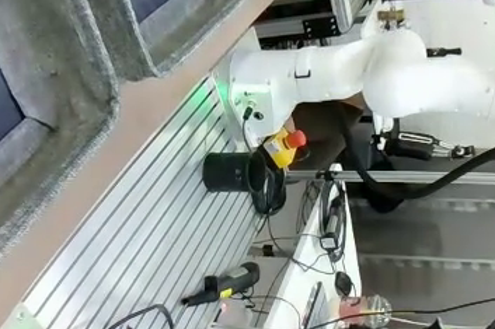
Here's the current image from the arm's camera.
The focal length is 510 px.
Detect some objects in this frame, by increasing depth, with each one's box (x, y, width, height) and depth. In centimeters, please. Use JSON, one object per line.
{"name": "black cylindrical cup", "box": [202, 151, 64, 42], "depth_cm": 97.7}
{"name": "black handheld tool", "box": [181, 262, 78, 45], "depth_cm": 107.9}

